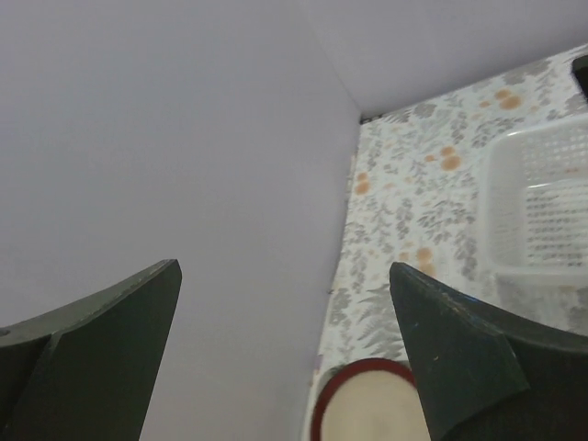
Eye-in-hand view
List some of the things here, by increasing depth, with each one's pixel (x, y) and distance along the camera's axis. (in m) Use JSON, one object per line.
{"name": "white plate with red rim", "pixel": [367, 399], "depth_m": 0.557}
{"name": "white plastic basket", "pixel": [533, 195], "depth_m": 0.615}

